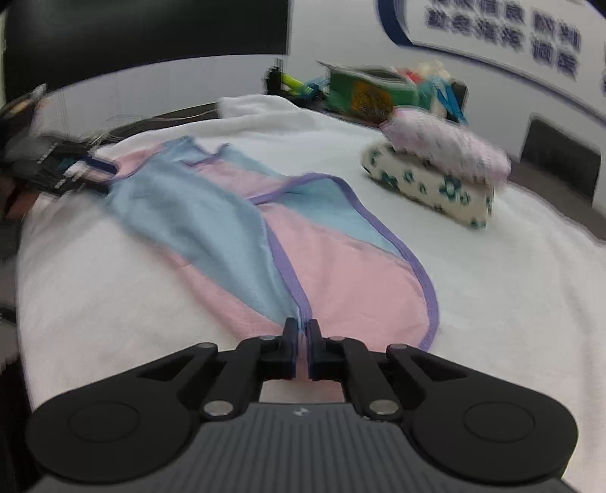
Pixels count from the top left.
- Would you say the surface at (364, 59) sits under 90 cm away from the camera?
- No.
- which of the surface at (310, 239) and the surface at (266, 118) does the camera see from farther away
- The surface at (266, 118).
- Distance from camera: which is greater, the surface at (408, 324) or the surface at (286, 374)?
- The surface at (408, 324).
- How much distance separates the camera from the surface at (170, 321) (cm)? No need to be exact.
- 18 cm.
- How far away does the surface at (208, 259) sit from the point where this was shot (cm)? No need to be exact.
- 22 cm.
